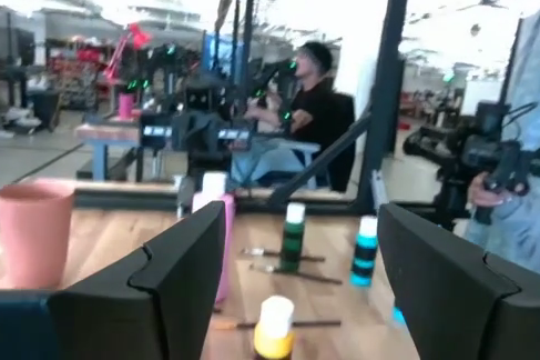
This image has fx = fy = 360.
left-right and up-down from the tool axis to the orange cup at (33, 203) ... left: 0.282 m / down: 0.127 m
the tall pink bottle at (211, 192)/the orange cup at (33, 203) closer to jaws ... the tall pink bottle
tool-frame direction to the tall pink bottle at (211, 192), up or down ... down
